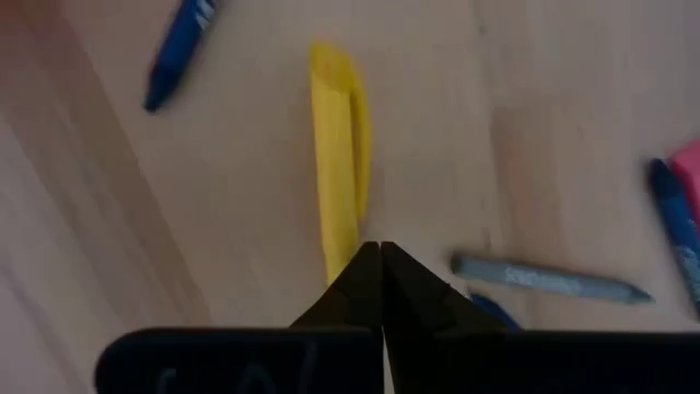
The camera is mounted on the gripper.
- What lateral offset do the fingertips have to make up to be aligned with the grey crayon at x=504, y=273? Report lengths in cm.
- right by 4.4 cm
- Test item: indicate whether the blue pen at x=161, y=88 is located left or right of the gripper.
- left
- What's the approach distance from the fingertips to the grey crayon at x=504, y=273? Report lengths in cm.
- 1.3 cm
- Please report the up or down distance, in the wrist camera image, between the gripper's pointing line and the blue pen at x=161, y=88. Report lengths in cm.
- up by 5.1 cm
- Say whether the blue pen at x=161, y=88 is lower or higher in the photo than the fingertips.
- higher
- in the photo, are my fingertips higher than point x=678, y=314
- yes
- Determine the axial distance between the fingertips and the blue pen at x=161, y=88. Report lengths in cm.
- 0.5 cm
